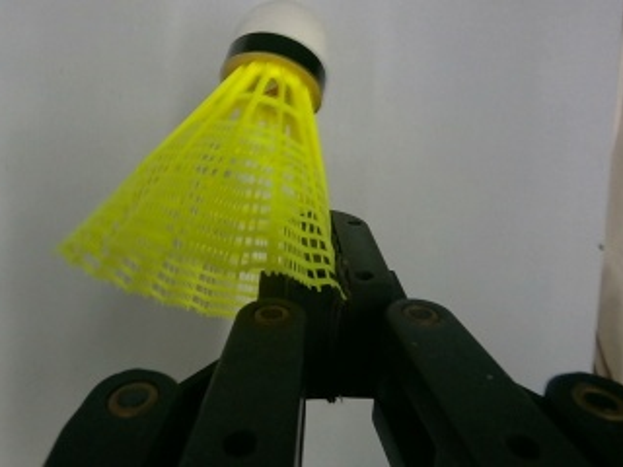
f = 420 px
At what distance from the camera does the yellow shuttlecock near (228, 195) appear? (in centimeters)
About 8.6 cm

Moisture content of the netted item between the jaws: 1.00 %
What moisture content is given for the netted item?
1.00 %

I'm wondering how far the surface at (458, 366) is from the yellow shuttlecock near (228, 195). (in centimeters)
About 5.2 cm

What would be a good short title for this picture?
Shuttlecock in a Robot's Grip

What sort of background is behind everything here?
A plain, pale grey surface

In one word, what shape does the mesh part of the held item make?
Cone

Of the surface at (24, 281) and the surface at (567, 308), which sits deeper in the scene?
The surface at (567, 308)

